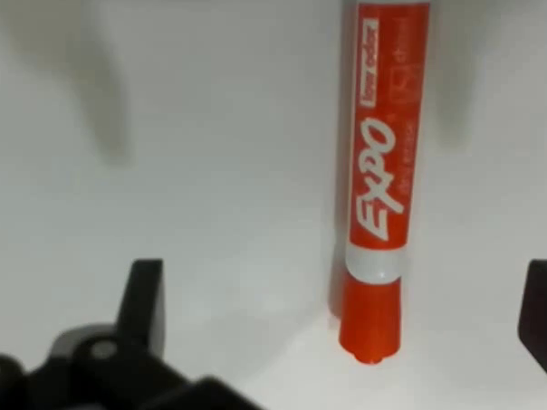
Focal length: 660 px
**If I'm looking through this camera, how far away is the spot at [294, 189]? Roughly is fine. Spell it out.**
nineteen centimetres

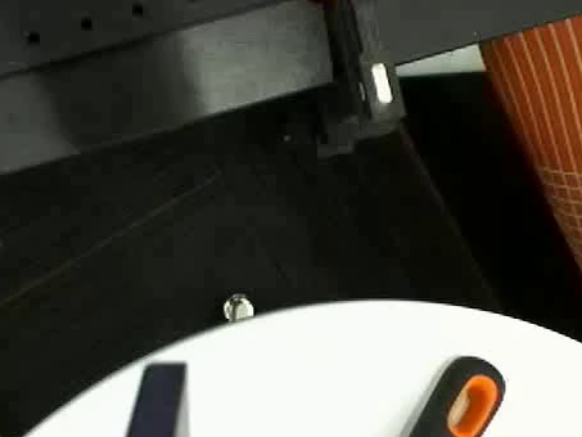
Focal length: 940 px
**If I'm looking through this camera, how far away is the spot at [266, 300]? Roughly is fine. Spell it out.**
one hundred twenty-two centimetres

